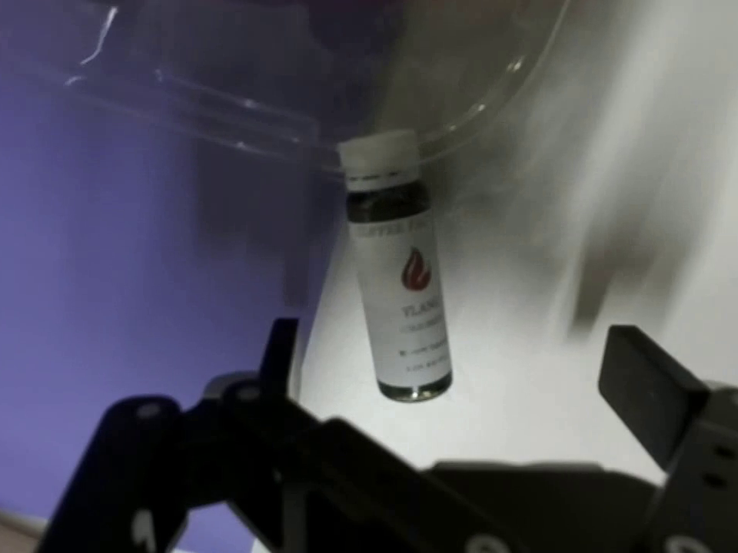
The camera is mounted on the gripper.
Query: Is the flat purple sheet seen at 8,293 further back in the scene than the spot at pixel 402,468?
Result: yes
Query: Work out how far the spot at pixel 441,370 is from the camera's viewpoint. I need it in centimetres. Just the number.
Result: 16.7
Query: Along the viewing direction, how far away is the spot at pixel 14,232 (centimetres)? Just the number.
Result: 17.4
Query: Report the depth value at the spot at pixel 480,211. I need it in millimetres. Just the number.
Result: 174
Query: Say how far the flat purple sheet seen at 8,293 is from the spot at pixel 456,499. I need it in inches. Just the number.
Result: 6.6
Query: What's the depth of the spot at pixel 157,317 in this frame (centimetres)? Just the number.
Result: 18.3
